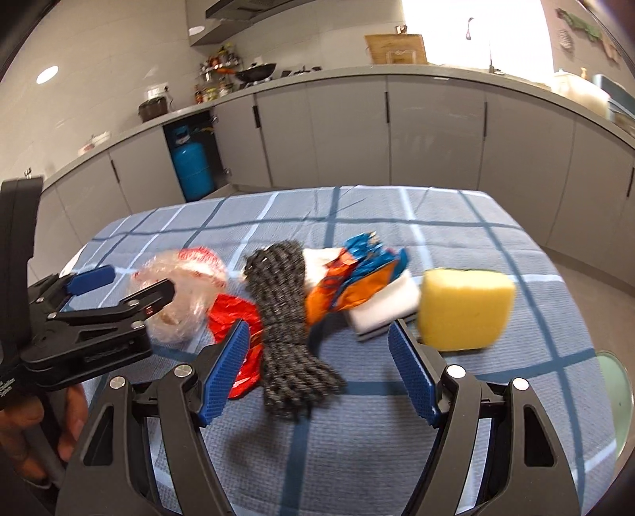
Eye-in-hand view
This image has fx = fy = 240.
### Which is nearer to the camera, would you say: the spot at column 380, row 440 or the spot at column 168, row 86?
The spot at column 380, row 440

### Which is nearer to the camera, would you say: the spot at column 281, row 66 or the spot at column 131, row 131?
The spot at column 131, row 131

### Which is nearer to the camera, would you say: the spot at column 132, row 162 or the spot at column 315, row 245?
The spot at column 315, row 245

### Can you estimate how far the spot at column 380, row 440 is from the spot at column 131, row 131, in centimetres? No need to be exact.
168 cm

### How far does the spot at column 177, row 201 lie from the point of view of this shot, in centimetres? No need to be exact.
145 cm

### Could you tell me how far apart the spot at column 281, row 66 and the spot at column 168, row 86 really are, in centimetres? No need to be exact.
100 cm

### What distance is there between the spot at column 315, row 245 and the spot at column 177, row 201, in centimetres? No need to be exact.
157 cm

